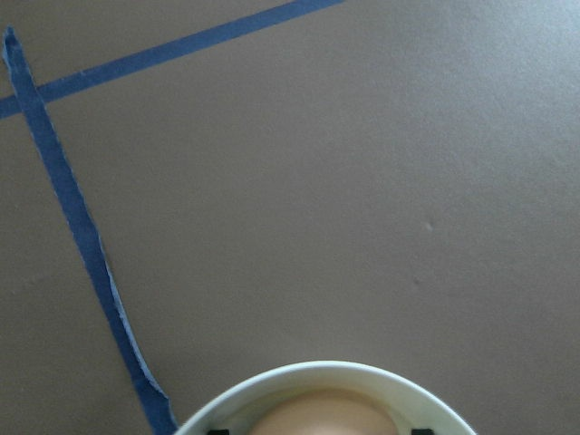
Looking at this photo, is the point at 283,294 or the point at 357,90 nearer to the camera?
the point at 283,294

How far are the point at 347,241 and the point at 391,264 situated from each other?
2.3 cm

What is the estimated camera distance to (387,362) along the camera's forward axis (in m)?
0.180

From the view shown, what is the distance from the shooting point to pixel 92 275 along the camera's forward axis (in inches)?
6.87

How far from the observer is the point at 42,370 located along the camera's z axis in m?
0.161

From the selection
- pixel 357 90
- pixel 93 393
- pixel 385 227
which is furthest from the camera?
pixel 357 90

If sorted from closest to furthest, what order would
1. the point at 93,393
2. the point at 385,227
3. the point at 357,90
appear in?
1. the point at 93,393
2. the point at 385,227
3. the point at 357,90

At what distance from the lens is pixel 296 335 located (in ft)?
0.585

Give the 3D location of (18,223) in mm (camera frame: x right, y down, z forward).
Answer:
(-114, 1, 176)

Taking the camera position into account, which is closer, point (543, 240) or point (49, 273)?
point (49, 273)

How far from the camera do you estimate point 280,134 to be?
0.674 feet

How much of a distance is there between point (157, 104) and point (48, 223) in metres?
0.072

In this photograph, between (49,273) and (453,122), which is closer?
(49,273)

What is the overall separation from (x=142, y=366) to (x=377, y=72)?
18.1 centimetres

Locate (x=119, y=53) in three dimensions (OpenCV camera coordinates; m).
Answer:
(-0.084, -0.082, 0.207)

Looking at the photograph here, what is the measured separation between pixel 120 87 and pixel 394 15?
154 mm

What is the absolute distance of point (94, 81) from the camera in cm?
20.0

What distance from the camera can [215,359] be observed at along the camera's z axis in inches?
6.74

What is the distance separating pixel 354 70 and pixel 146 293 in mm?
152

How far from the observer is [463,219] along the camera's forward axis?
205 mm

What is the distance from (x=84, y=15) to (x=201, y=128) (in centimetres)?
8.5

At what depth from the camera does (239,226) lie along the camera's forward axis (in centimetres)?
18.9

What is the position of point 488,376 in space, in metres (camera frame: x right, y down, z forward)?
(0.087, 0.069, 0.184)
